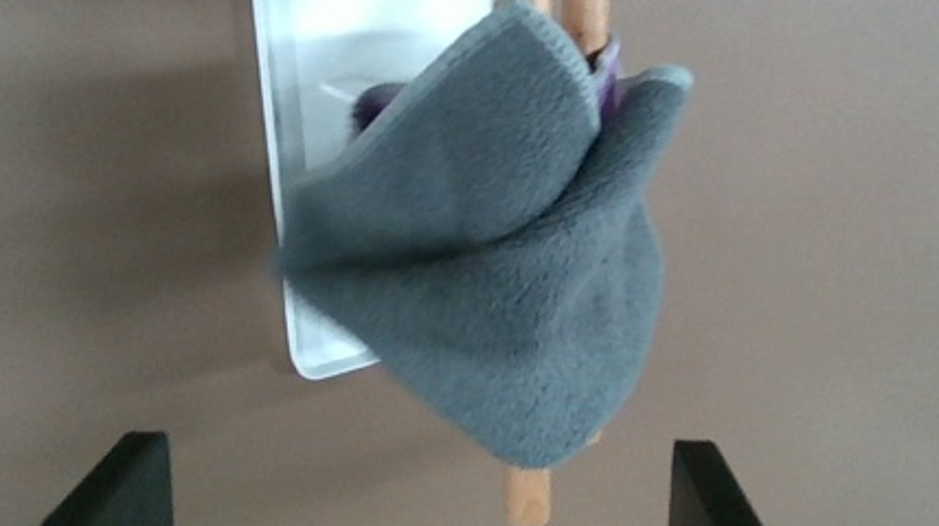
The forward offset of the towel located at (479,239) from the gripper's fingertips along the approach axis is 6.8 cm.
